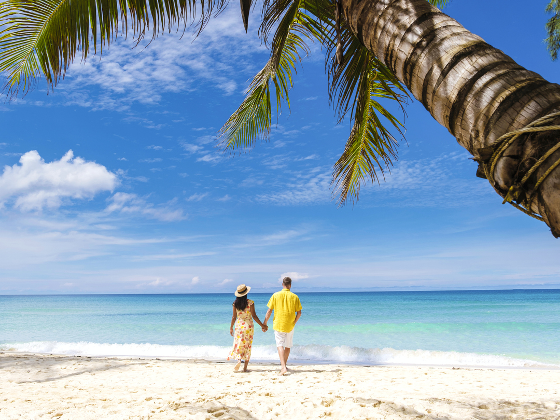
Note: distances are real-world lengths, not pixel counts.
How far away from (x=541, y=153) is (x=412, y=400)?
413 centimetres

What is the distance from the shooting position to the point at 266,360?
911cm

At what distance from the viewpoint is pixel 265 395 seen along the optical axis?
180 inches

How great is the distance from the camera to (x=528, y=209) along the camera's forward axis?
45.7 inches

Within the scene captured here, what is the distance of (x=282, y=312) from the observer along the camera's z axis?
5821mm

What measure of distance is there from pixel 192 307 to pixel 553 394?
37.0 m

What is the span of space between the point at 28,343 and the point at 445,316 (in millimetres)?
24260

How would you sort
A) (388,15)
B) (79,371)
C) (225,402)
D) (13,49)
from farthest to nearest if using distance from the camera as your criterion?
(79,371) → (225,402) → (13,49) → (388,15)

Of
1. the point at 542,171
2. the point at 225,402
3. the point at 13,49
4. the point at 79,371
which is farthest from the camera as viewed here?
the point at 79,371

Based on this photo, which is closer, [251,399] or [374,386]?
[251,399]

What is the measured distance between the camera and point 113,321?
2317cm

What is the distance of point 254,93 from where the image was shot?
489 cm

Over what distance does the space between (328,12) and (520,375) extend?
721cm

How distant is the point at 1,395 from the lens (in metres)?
4.54

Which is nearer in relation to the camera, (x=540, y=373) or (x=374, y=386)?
(x=374, y=386)

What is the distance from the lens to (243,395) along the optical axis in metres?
4.58

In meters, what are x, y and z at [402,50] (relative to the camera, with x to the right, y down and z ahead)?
(0.52, -0.67, 1.49)

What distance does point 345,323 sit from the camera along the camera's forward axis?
21.3 meters

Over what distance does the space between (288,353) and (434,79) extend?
224 inches

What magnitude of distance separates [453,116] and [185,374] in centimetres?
652

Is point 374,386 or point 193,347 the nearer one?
point 374,386

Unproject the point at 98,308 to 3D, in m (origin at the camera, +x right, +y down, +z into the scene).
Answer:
(-19.28, 10.49, 37.08)

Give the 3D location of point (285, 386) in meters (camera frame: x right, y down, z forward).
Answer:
(0.08, 2.60, 5.18)
